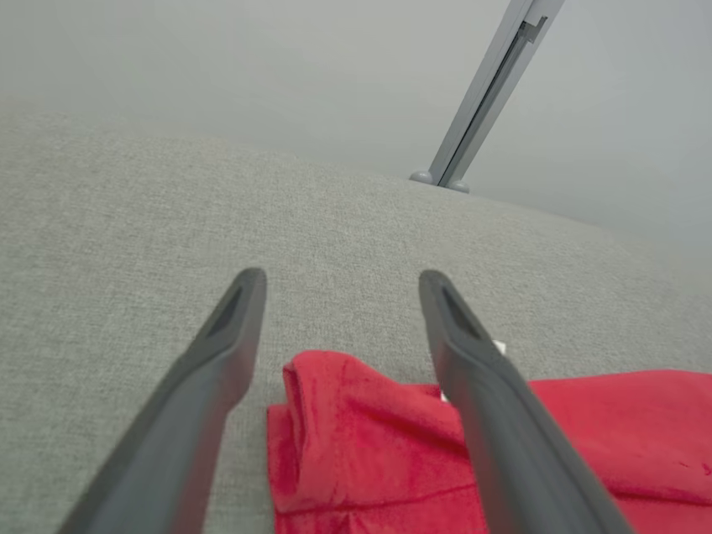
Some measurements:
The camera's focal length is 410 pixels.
How much distance lies between the spot at pixel (280, 27) and the spot at pixel (322, 33), point to point? (Unit: mm) A rough figure will do. Number only.
Answer:
56
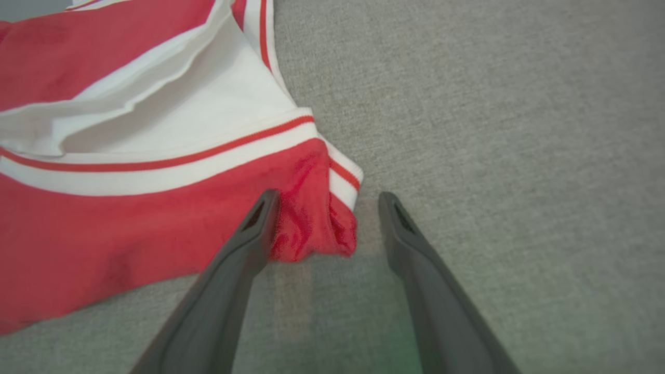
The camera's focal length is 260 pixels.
How much distance lies between the spot at pixel (104, 175) and the spot at pixel (492, 69), point to point? (Unit: mm) A rough figure will do. Number only.
Answer:
184
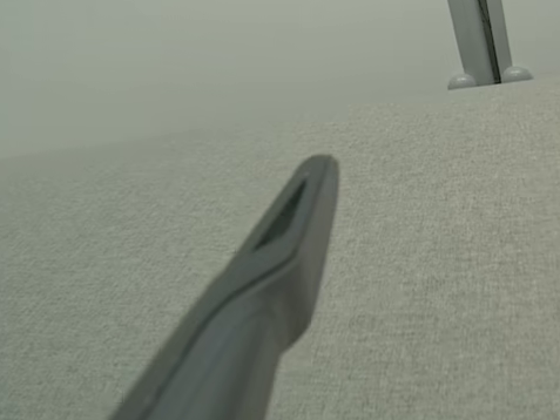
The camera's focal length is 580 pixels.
How much distance lies between the spot at pixel (370, 135) and the spot at pixel (351, 89), point to point? (Unit: mm) A rough figure will do. Number only.
Answer:
392
